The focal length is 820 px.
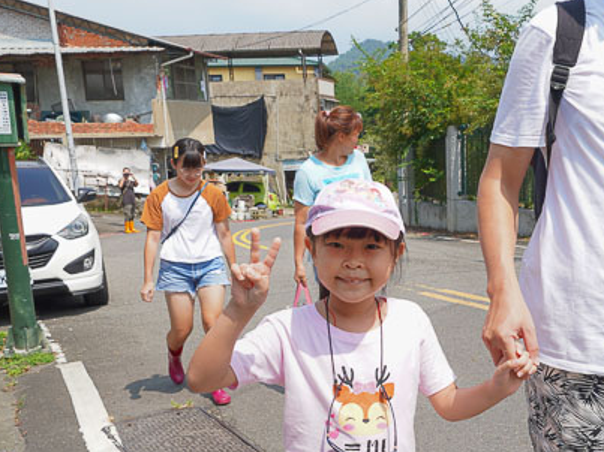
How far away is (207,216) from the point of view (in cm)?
560

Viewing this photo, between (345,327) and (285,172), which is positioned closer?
(345,327)

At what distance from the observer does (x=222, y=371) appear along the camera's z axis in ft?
6.44

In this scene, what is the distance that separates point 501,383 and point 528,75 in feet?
2.51

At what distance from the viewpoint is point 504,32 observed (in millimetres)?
21467

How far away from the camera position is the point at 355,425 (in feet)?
6.32

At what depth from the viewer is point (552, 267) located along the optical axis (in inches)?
77.9

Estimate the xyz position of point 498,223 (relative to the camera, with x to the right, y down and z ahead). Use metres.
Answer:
(0.50, -0.01, 2.03)

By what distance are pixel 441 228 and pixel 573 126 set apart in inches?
774

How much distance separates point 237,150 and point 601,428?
42.5m

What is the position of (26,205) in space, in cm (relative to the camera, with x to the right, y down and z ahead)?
(-293, -17, 963)

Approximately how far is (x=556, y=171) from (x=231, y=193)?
38571 millimetres

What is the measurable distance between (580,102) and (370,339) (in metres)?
0.76

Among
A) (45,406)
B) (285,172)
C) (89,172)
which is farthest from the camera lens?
(285,172)

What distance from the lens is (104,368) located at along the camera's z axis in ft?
21.5

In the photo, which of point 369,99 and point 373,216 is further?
point 369,99

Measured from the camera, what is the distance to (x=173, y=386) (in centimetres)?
586

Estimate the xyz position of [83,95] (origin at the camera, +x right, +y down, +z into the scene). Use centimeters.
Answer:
(-927, -553, 3891)

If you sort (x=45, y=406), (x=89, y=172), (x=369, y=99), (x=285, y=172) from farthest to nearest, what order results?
(x=285, y=172), (x=89, y=172), (x=369, y=99), (x=45, y=406)

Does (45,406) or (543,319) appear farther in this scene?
(45,406)

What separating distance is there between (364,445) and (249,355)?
0.35m

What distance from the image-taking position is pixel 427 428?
15.2 ft

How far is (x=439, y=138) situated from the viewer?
70.3ft
